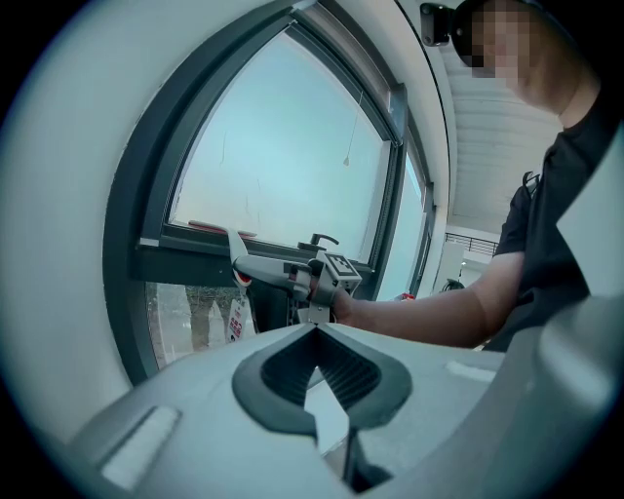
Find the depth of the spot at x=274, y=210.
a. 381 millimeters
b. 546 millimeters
a
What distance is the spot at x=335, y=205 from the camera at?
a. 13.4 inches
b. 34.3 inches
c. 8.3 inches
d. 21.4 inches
d
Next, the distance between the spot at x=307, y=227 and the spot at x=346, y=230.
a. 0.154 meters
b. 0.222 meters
b
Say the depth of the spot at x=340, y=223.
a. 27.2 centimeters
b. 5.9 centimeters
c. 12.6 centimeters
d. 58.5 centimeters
d
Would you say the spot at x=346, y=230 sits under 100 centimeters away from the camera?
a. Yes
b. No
a
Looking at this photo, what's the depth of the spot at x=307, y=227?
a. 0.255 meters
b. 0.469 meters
b
